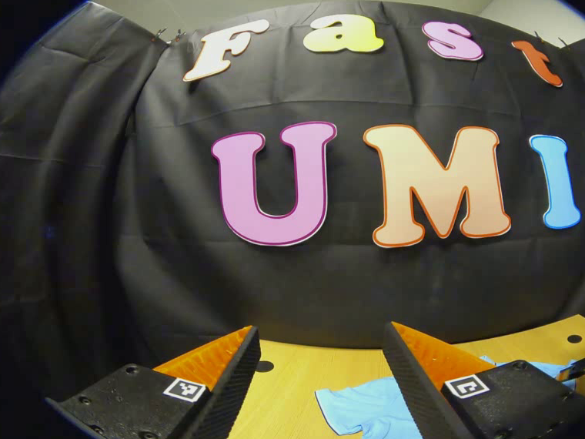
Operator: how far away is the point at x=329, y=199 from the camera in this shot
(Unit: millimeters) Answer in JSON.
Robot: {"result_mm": 516}
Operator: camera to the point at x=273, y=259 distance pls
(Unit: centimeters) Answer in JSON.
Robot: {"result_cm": 55.6}
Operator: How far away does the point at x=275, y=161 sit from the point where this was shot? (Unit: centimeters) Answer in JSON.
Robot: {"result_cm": 55.9}
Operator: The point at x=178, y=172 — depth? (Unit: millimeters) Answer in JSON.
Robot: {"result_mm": 643}
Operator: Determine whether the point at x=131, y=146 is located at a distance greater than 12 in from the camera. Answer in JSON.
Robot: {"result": true}
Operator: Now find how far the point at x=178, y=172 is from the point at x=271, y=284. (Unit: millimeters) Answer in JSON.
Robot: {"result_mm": 433}
